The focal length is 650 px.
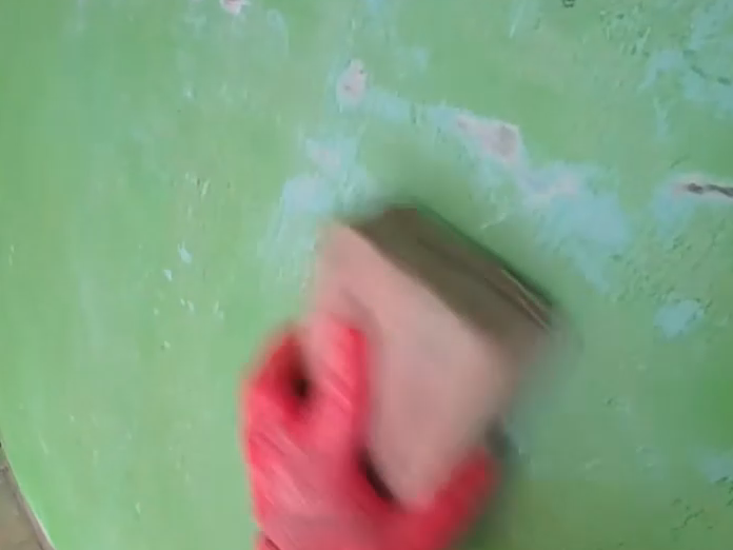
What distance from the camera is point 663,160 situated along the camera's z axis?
20.0 cm

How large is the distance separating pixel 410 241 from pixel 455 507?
11.4 centimetres

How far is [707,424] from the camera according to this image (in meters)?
0.207

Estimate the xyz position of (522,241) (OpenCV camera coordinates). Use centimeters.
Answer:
(6.2, -1.4, 25.1)

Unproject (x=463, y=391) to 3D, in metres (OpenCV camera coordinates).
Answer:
(0.037, 0.043, 0.239)

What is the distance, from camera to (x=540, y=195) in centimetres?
23.9

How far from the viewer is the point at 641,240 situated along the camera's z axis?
0.213 m

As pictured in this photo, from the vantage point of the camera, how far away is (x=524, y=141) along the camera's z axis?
240 mm

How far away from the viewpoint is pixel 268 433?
28.9 centimetres

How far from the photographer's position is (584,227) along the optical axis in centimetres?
23.0

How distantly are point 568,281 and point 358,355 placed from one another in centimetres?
9.1

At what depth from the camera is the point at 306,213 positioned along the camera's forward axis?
0.342 meters

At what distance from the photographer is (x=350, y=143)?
1.006 ft

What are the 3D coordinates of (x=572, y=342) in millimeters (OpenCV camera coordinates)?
(81, 24, 245)
